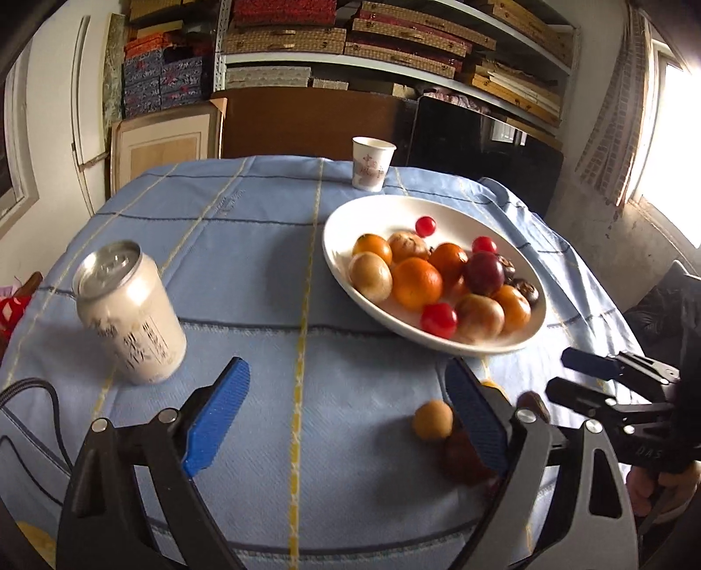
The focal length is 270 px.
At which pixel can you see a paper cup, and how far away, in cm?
(371,163), 40.2 cm

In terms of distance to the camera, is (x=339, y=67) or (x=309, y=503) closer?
(x=309, y=503)

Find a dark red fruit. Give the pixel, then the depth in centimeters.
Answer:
[460,456], 12.2 centimeters

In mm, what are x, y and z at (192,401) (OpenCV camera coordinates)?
(-52, 38, 75)

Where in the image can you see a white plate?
(346, 263)

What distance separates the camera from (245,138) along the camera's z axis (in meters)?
1.026

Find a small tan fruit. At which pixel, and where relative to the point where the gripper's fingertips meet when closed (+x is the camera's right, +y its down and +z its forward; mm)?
(433, 420), offset (54, 46, 16)

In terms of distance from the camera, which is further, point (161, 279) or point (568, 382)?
point (161, 279)

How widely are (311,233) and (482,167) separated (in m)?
1.207

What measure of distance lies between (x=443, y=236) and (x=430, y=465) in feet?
0.936

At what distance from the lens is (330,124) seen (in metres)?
1.045

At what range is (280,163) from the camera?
0.482m

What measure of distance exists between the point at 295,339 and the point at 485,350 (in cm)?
14.2

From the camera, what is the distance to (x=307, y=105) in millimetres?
985

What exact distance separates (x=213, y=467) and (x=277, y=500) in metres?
0.044

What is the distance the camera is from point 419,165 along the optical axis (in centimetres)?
112.0

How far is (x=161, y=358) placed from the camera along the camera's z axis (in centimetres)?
14.5

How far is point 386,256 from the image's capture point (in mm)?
237

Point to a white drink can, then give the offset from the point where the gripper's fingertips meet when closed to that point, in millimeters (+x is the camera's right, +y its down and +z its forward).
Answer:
(132, 311), offset (-118, -22, -17)

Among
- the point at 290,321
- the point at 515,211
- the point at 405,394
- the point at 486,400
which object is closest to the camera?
the point at 486,400

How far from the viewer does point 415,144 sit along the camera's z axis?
1.059 m

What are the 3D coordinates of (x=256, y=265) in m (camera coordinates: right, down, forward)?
(-0.090, -0.023, 0.260)
